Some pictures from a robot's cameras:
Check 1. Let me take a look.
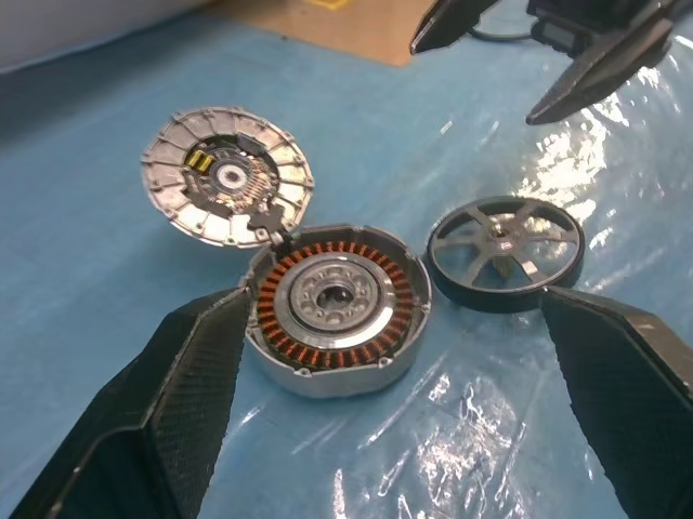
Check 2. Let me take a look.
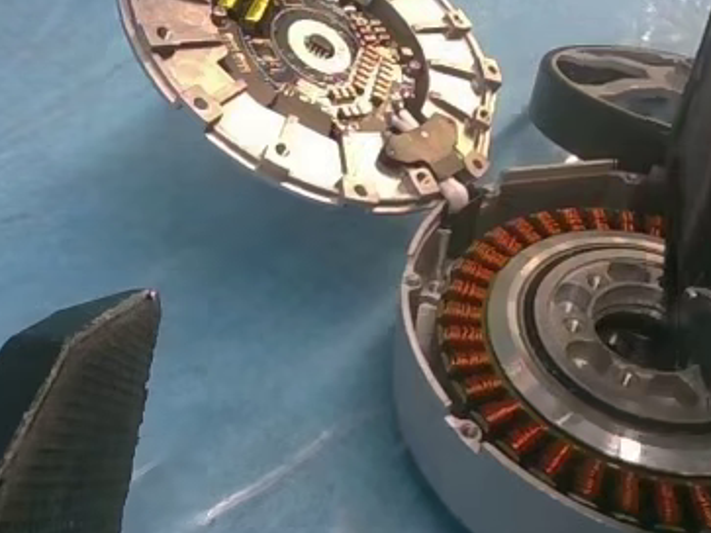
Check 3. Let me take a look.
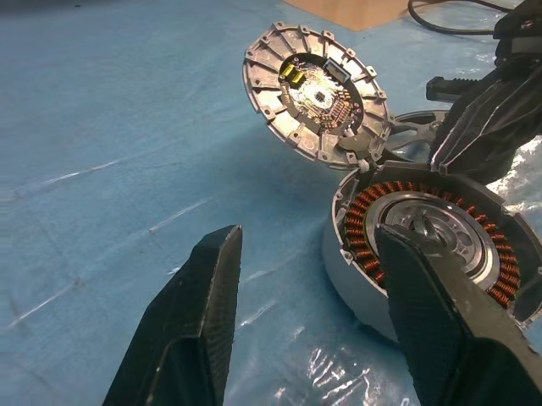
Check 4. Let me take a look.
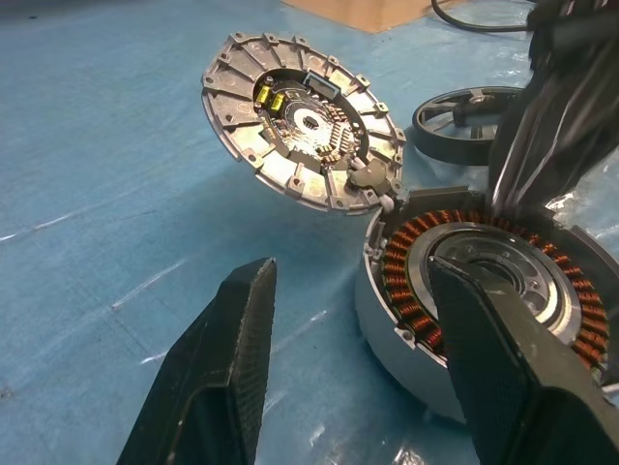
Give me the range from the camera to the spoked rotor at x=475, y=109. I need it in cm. 22.3
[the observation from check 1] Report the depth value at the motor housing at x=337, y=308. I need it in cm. 20.8
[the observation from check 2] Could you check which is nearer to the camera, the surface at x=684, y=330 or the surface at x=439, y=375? surface at x=684, y=330
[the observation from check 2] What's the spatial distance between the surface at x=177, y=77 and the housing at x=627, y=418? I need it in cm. 10.4
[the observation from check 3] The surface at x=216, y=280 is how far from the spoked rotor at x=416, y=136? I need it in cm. 17.5
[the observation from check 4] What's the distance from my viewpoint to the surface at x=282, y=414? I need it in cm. 12.4
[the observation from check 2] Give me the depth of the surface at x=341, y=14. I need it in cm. 18.3
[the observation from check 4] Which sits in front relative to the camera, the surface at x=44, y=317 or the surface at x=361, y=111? surface at x=44, y=317
